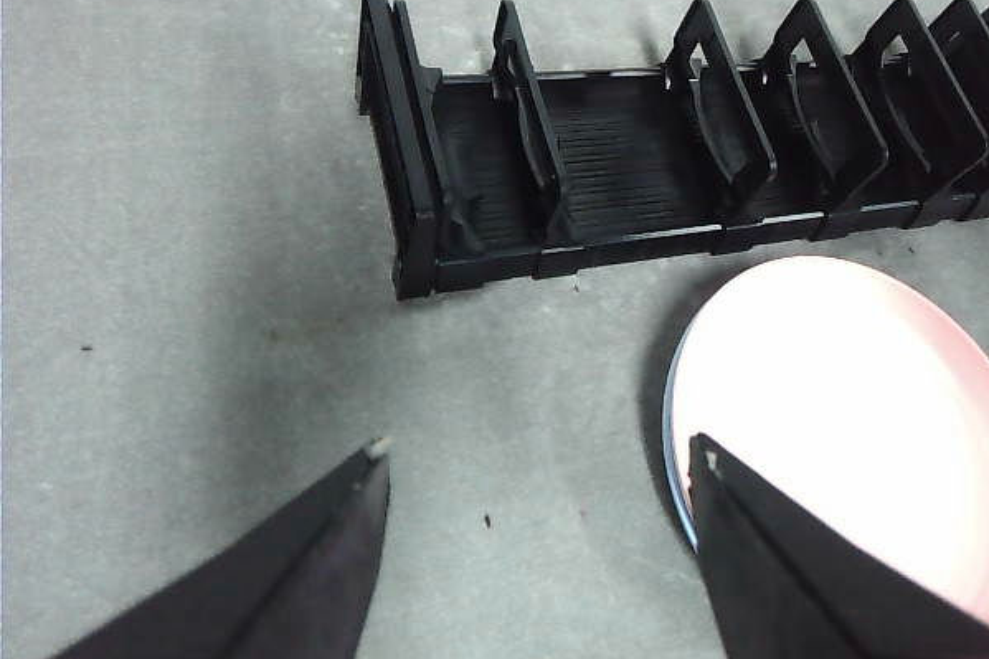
1. Looking down the gripper's axis, how far ahead of the tips is the pink plate near <819, 369> (millimetres)?
I'd say 248 mm.
2. If the jaws kept going straight ahead, would they pass within 30 mm of the black rack near <522, 172>? Answer yes or no.
yes
3. how far till the fingertips are even with the black rack near <522, 172>
(Unit: millimetres)
The black rack near <522, 172> is 280 mm ahead.
4. How far must the arm move sideways so the gripper is aligned with the pink plate near <819, 369> (millimetres)?
Estimate: 145 mm to the right.
